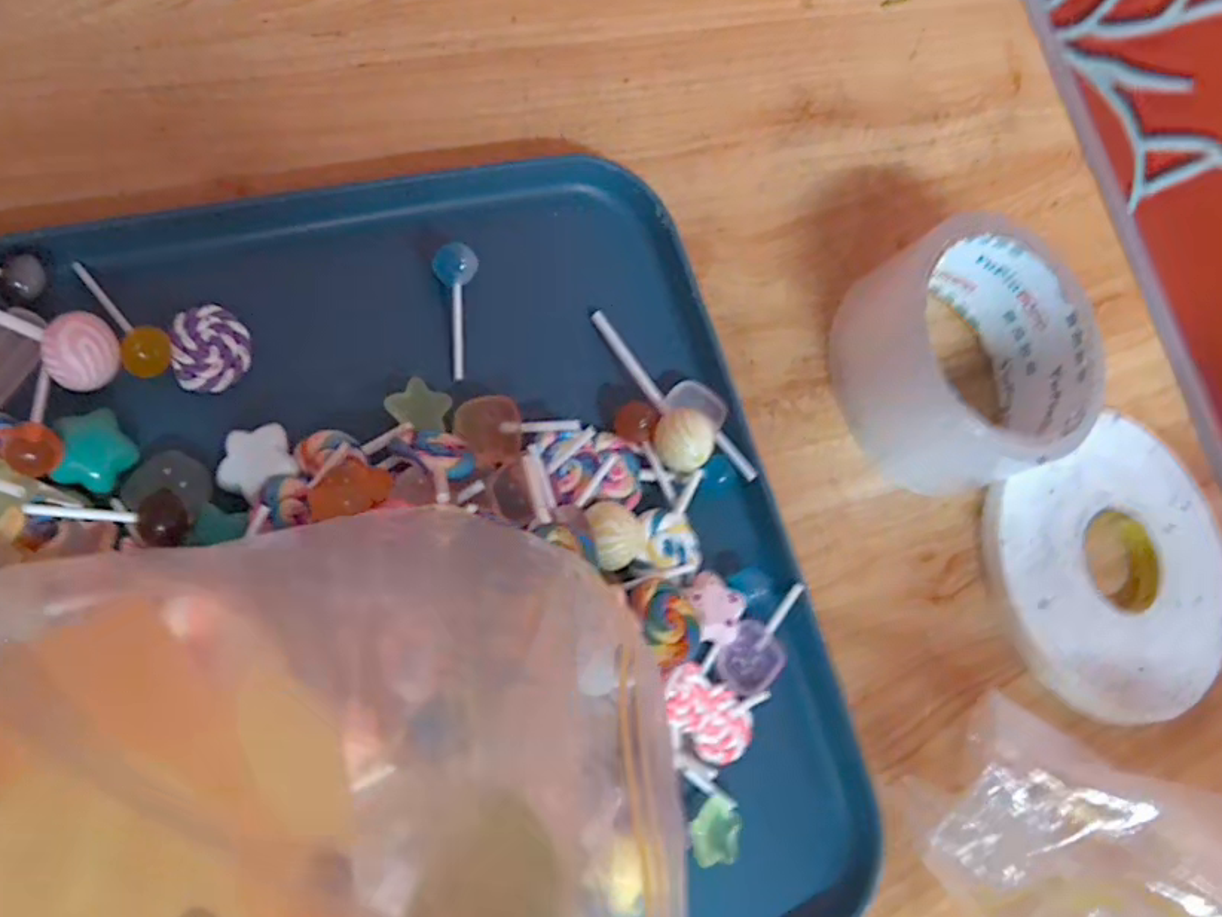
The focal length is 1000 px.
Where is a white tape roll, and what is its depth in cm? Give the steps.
Location: (978, 266)
Edges: (838, 397), (1090, 308)
Size in the image = √((1090 − 838)² + (397 − 308)²) = 267 px
Physical size ≈ 10.3 cm
Distance from the camera = focal length × physical size / size in the image = 1000 × 10.3 / 267 = 38.6 cm
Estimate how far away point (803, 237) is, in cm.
40.9
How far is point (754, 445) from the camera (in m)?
0.361
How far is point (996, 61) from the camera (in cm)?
47.0
